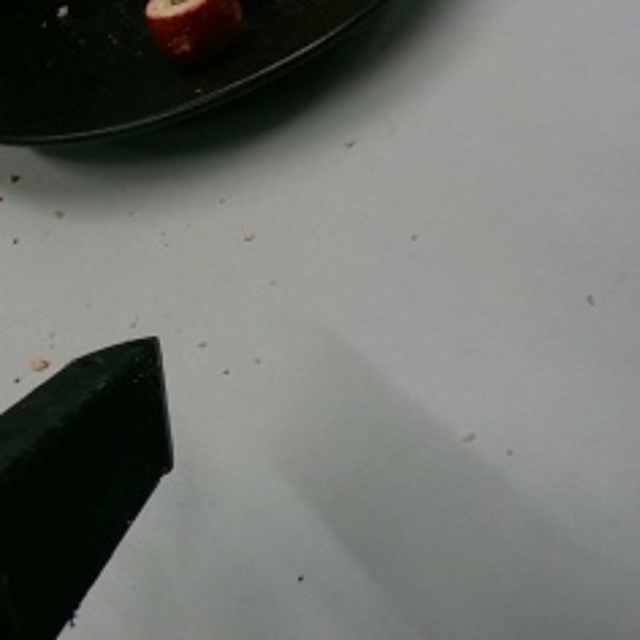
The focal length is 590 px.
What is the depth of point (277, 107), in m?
0.185
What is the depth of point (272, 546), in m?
0.110
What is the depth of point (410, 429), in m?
0.117
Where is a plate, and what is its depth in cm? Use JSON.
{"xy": [47, 71], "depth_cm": 20.7}
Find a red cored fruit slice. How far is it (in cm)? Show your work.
Location: (193, 17)
Edges: (147, 25), (240, 25)
Span in the image = 240 - 147 = 93 px
Actual span ≈ 2.7 cm
Depth = focal length · actual span / span in the image = 590 · 2.7 / 93 = 17.1 cm
